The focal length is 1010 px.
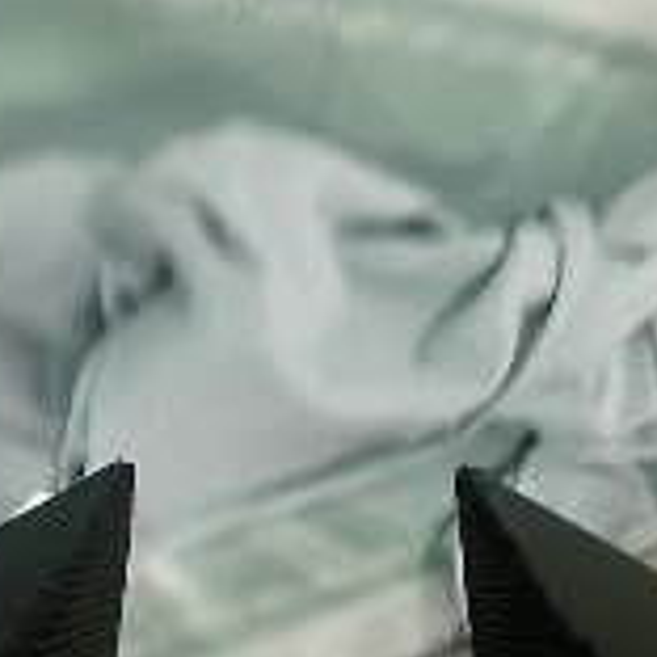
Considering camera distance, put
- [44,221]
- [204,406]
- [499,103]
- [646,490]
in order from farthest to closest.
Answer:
[646,490] → [499,103] → [204,406] → [44,221]

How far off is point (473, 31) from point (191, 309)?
155mm

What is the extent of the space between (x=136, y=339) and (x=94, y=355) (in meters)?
0.01

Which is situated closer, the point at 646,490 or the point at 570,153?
the point at 570,153

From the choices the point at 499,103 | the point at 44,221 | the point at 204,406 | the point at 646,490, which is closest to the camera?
the point at 44,221

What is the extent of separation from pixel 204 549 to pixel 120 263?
0.372 feet

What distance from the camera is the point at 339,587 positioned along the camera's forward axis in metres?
0.41

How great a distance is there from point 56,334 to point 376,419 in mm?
154

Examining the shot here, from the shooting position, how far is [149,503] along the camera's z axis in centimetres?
32.2

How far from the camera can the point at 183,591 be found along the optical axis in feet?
1.14

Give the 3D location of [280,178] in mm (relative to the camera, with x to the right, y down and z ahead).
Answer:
(-15, -48, 324)

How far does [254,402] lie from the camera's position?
34.4cm

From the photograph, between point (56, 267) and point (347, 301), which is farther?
point (347, 301)

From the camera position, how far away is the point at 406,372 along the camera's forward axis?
0.40m

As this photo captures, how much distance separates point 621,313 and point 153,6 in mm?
327

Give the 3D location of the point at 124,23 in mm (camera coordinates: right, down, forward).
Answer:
(-54, -81, 269)

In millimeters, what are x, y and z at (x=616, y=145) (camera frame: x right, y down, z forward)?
(133, -85, 471)

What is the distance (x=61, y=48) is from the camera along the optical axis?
0.26 m

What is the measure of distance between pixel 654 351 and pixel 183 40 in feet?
1.21

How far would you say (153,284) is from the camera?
0.982 ft

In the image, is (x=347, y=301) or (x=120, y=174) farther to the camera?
(x=347, y=301)

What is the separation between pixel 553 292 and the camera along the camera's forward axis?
0.47 metres

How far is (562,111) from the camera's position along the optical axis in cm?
43.2
